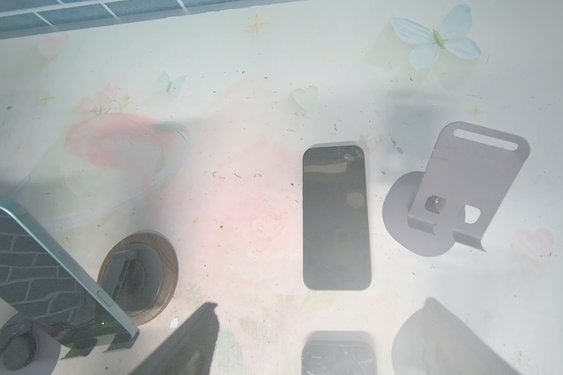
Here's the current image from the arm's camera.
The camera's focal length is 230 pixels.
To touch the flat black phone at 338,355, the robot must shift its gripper 2.3 centimetres to the right, 15.2 centimetres down and 6.5 centimetres forward.
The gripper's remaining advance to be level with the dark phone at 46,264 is 6.2 centimetres.
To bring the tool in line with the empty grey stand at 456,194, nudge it right.
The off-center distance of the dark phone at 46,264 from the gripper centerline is 19.3 centimetres to the left.
